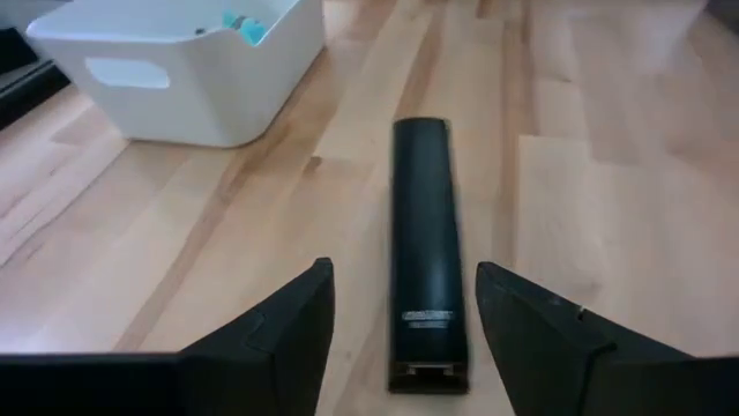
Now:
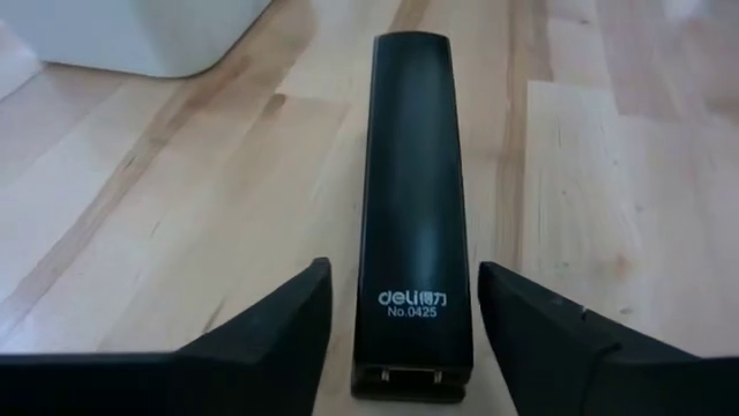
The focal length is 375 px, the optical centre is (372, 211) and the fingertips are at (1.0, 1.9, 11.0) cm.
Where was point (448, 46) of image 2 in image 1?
[447, 125]
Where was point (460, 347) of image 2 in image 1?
[463, 346]
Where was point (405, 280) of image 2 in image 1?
[422, 302]
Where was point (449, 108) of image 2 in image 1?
[449, 175]
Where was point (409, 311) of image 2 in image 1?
[426, 324]
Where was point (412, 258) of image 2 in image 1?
[427, 286]
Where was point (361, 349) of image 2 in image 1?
[393, 351]
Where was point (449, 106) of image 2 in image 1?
[449, 174]
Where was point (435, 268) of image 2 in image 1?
[444, 293]
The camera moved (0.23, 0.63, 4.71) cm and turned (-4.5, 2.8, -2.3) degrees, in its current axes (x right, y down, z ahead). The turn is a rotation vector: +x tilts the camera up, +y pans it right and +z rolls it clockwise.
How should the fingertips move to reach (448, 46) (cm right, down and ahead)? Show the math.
Same point in image 1: (447, 125)
Lens distortion: small
With the camera's turn undone = (447, 125) rotated by (4.5, -2.8, 2.3) degrees = (433, 97)
Disparity in y = 97 - 46 = 51 px
Pixels from centre = 97 - 211 = -114 px
Depth = (focal length · move down - pixels from centre · move ahead) / disparity = (375 · 0.63 - (-114) · 4.71) / 51 = (236.25 - (-536.94)) / 51 = 773.19 / 51 = 15.2 cm
Right of the camera = (x - centre x) · depth / focal length = (448 - 372) · 15.2 / 375 = 3.1 cm
Down from the camera = (y - centre y) · depth / focal length = (46 - 211) · 15.2 / 375 = -6.7 cm
From the fingertips = (right, down, depth) - fingertips = (3.1, -6.7, 15.2) - (1.0, 1.9, 11.0) = (2.1, -8.6, 4.2) cm
If I closed now, would that point be between the fingertips? no
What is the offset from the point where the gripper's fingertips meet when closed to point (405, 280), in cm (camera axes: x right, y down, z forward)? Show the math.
Same point in image 1: (422, 302)
Lens distortion: small
With the camera's turn undone = (422, 302) rotated by (4.5, -2.8, 2.3) degrees = (400, 272)
Disparity in y = 272 - 280 = -8 px, too small to triangulate
Depth by eye ≈ 9.8 cm
Right of the camera = (x - centre x) · depth / focal length = (405 - 372) · 9.8 / 375 = 0.9 cm
Down from the camera = (y - centre y) · depth / focal length = (280 - 211) · 9.8 / 375 = 1.8 cm
From the fingertips = (right, down, depth) - fingertips = (0.9, 1.8, 9.8) - (1.0, 1.9, 11.0) = (-0.1, -0.1, -1.2) cm
If I closed now, would that point be between the fingertips? yes
